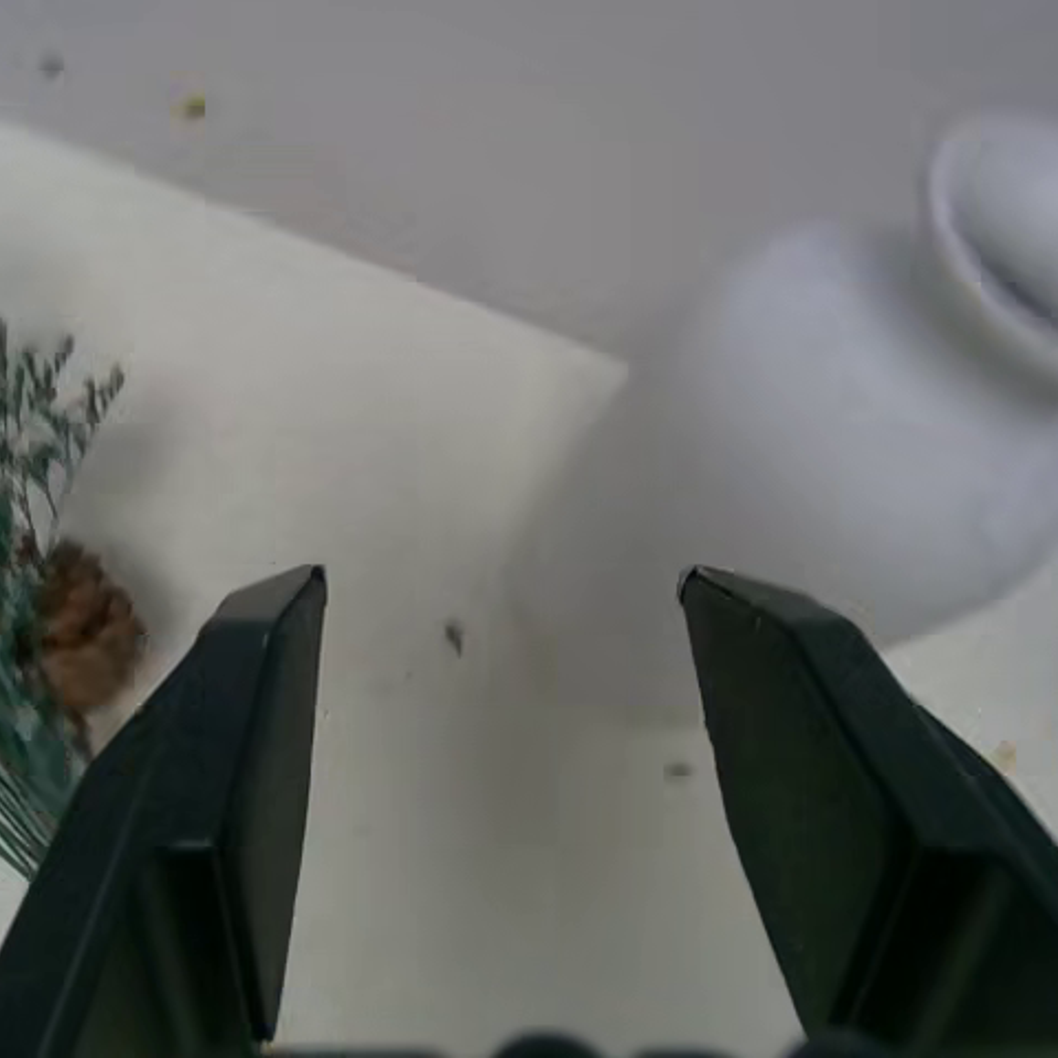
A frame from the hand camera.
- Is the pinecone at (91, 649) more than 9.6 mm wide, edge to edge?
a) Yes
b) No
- a) Yes
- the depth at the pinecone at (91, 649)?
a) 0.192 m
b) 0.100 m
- a) 0.192 m
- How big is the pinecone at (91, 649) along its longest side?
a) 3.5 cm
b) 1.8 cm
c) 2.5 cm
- a) 3.5 cm
